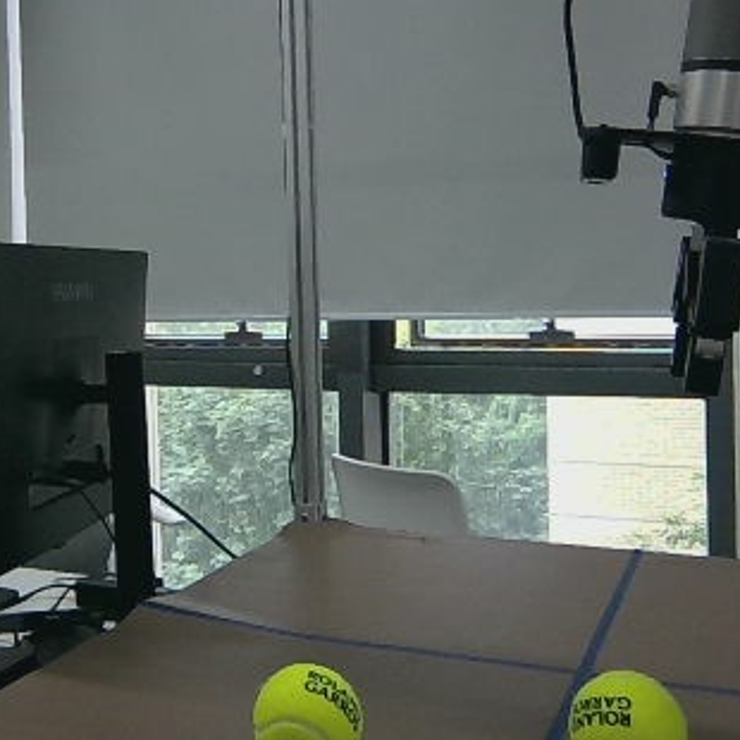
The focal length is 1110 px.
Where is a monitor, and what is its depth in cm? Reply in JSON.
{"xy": [27, 375], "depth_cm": 106.2}
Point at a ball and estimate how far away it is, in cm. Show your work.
Position in the image: (309, 712)
Edge pixels: (254, 723), (361, 723)
Span in pixels = 361 - 254 = 107 px
Real span ≈ 7.0 cm
Depth = focal length * real span / span in pixels = 1110 * 7.0 / 107 = 72.6 cm
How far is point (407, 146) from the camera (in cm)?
195.7
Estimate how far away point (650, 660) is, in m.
0.924
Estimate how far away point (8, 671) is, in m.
0.929
